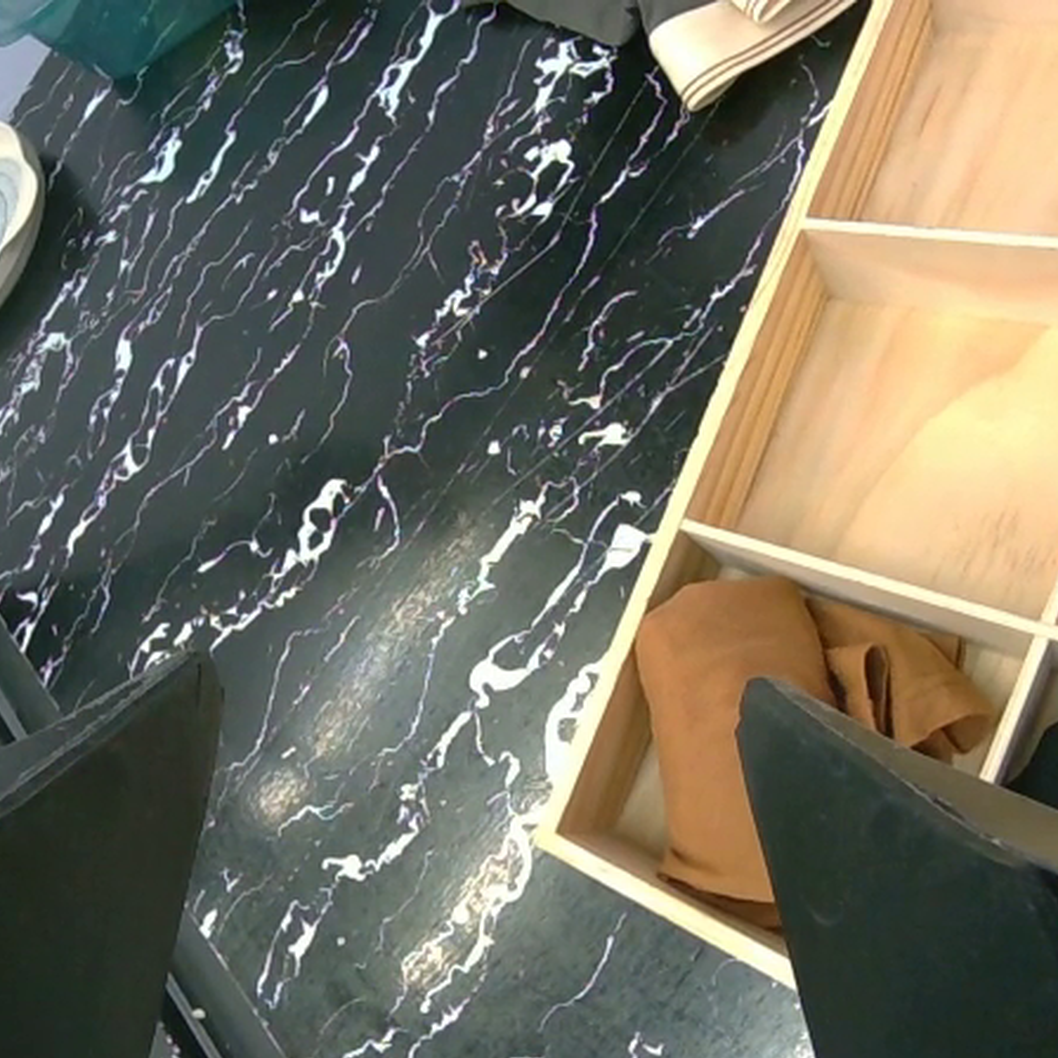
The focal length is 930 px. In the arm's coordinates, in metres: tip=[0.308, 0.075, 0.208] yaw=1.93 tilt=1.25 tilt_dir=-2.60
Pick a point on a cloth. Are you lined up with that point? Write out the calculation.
Cloth: at (719, 636)
Spot straight below the gripper: (718, 786)
Error right in the image: about 0.004 m
Error up in the image: about 0.044 m
Image right, in the arm's axes = (cos(yaw), sin(yaw)) = (cos(1.93), sin(1.93)) = (-0.352, 0.936)
Image up, in the arm's axes = (-sin(yaw), cos(yaw)) = (-0.936, -0.352)
Move = error right * image right + error up * image up = 0.004 * (-0.352, 0.936) + 0.044 * (-0.936, -0.352) = (-0.043, -0.012) m
New position = tip + move = (0.308, 0.075) + (-0.043, -0.012) = (0.265, 0.063) m
Distance to move = sqrt((-0.043)^2 + (-0.012)^2) = 0.045 m
Lined up (within 0.02 m)? 0.045 >= 0.02, so no
